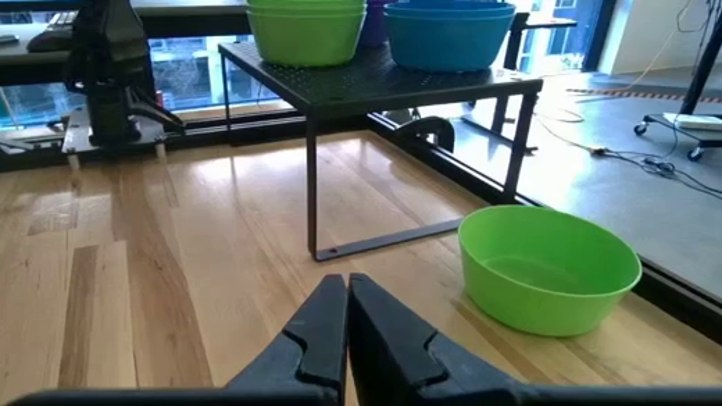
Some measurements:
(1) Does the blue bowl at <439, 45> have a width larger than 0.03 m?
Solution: yes
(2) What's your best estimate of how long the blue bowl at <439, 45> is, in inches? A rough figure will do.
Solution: 4 in, roughly.
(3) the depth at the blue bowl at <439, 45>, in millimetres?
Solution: It's 397 mm away.
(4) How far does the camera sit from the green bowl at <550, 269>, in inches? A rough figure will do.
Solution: 15 in or so.
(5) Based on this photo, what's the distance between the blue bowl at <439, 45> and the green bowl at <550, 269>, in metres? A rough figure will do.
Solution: I'd say 0.21 m.
